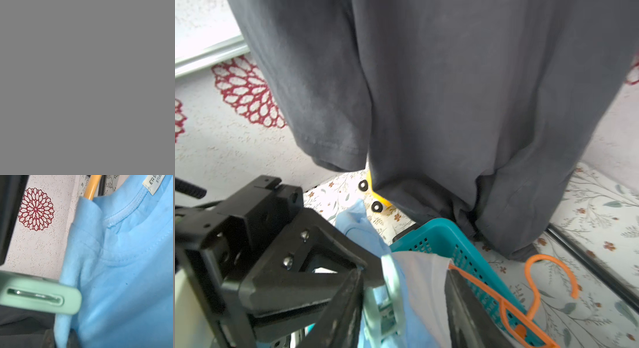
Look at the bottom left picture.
The additional distance from the camera to point (49, 264), beyond point (62, 339), is 55.6 centimetres.
As far as I can tell, point (17, 252) is 55.4 centimetres from the camera.
Looking through the camera, point (170, 222) is about 11.4 centimetres away.
Relative to the camera, point (170, 181) sits at a depth of 11.8 centimetres.
The distance between the lens and point (52, 202) is 61.5 centimetres.
